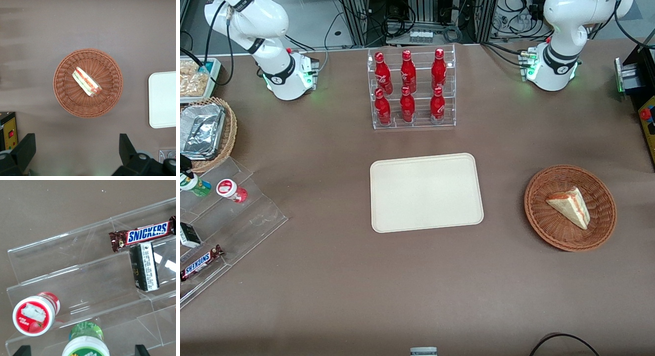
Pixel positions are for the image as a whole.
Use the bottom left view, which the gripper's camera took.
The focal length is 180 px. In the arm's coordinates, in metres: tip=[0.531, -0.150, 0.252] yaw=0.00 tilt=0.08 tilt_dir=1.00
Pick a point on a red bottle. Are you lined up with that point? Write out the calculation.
Red bottle: at (34, 312)
Spot straight below the gripper: (86, 301)
Gap right in the picture ≈ -0.069 m
Gap up in the picture ≈ 0.013 m, ignoring height (the point only appears below the landing spot because of the viewpoint)
Picture right, in the arm's axes = (cos(yaw), sin(yaw)) = (cos(0.00), sin(0.00)) = (1.000, 0.000)
Picture up, in the arm's axes = (-sin(yaw), cos(yaw)) = (0.000, 1.000)
Move = gap right · picture right + gap up · picture up = -0.069 · (1.000, 0.000) + 0.013 · (0.000, 1.000) = (-0.069, 0.013) m
Goal = tip + move = (0.531, -0.150) + (-0.069, 0.013) = (0.462, -0.137) m
Length of the move = √((-0.069)² + 0.013²) = 0.070 m
Lined up (within 0.02 m)? 0.070 ≥ 0.02, so no
